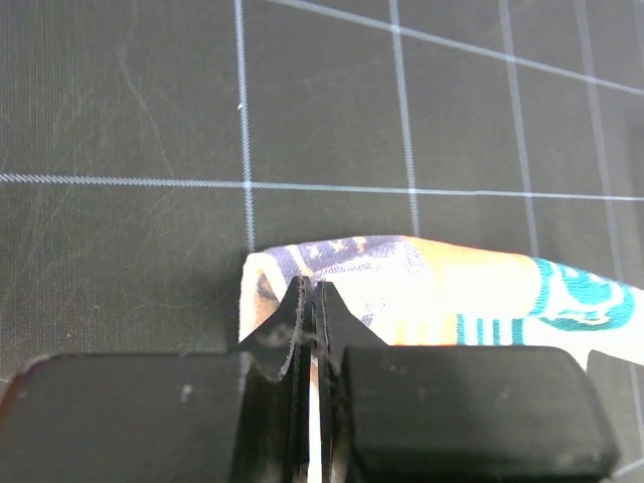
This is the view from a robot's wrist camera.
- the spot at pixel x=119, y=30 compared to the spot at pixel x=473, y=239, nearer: The spot at pixel x=119, y=30
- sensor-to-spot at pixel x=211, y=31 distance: 20.2 cm
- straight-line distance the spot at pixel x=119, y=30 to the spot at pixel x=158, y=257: 10.7 cm
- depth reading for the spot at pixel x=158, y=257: 17.7 cm
